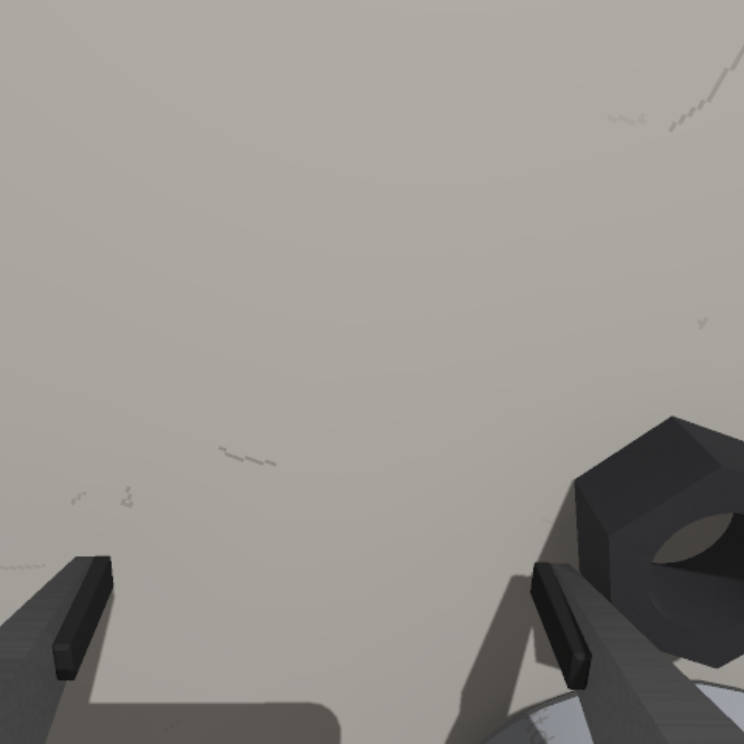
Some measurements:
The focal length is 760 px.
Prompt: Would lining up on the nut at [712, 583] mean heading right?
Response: yes

